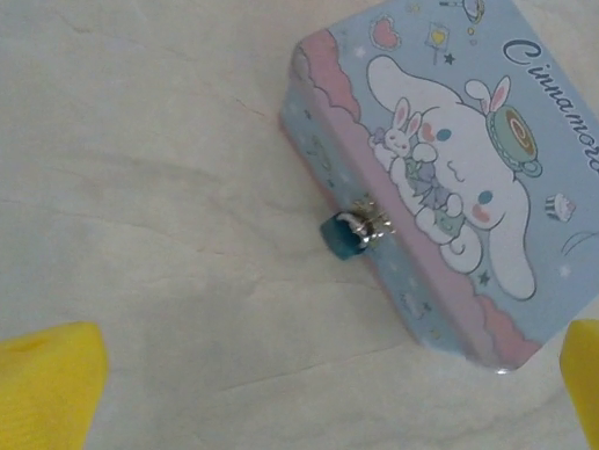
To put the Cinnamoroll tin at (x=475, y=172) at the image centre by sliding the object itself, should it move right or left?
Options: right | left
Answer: left
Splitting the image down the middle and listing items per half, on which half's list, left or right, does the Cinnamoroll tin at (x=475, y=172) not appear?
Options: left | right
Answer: left
